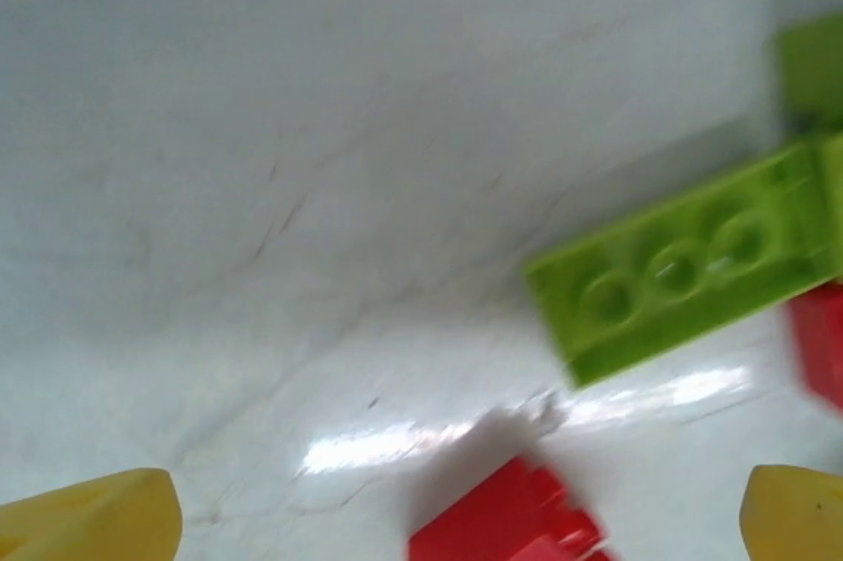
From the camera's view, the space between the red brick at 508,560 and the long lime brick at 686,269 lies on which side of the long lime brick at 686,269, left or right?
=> left
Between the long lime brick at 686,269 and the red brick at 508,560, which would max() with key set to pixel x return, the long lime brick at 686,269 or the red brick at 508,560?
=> the long lime brick
